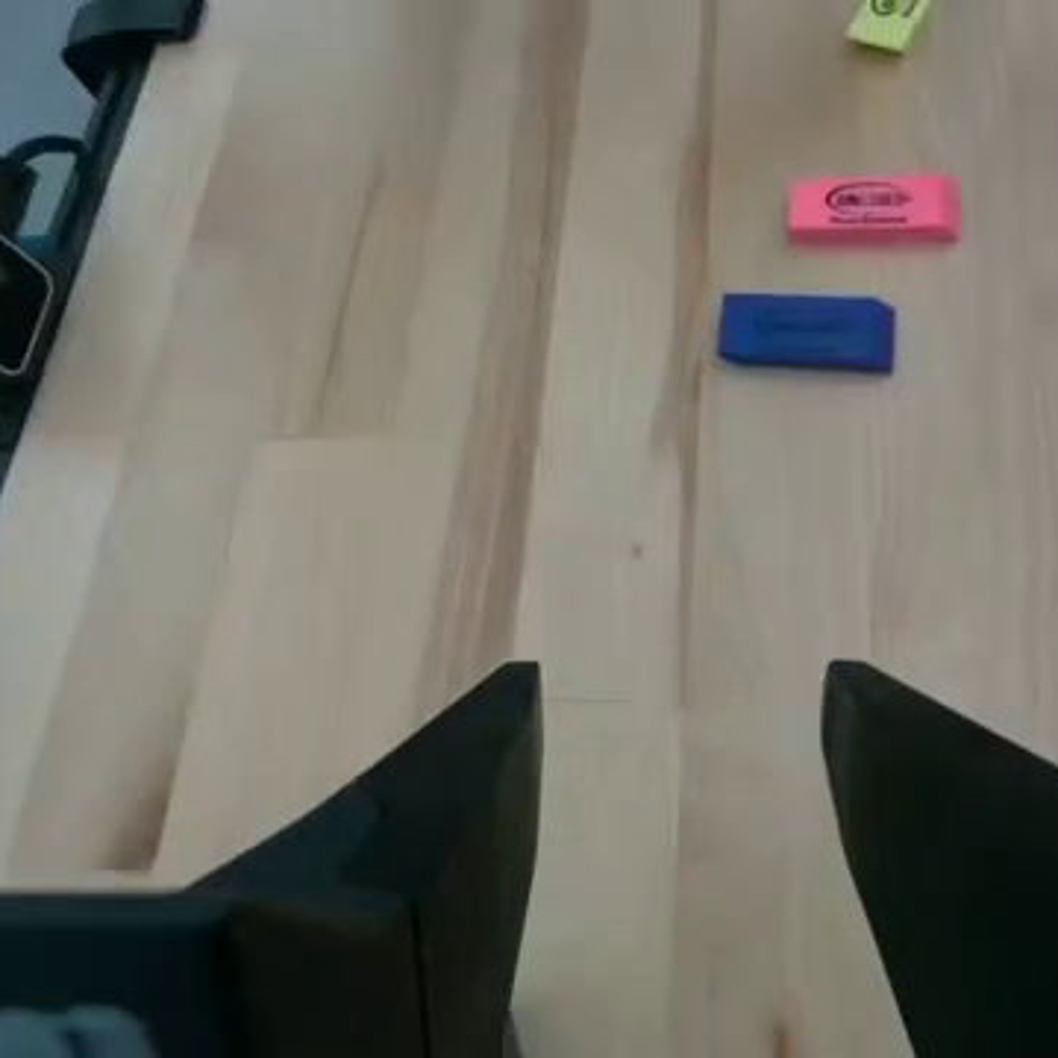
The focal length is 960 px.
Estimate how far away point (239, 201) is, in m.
0.347
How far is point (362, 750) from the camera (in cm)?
25.6
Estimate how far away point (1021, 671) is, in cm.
23.1
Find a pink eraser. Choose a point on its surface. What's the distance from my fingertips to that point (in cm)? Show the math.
Where the fingertips would meet: pixel (684, 698), depth ≈ 10.9 cm
Pink eraser: pixel (862, 207), depth ≈ 28.4 cm
Forward = object depth - fingertip depth = 28.4 - 10.9 = 17.5 cm
Right of the fingertips ≈ 7.1 cm
Down from the fingertips ≈ -11.7 cm
Straight-line distance = √(forward² + right² + down²) = √(17.5² + 7.1² + (-11.7)²) = 22.2 cm
